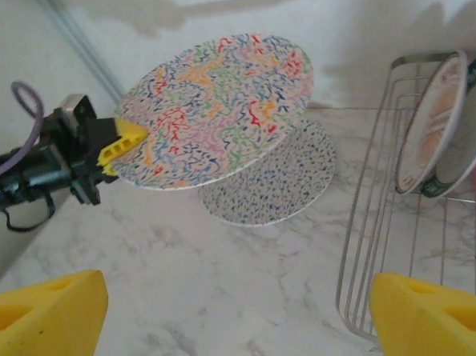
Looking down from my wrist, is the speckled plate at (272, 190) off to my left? Nope.
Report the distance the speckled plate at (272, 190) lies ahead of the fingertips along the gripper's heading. 0.386 m.
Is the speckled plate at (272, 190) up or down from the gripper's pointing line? Down.
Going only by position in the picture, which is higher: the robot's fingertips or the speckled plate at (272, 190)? The speckled plate at (272, 190).
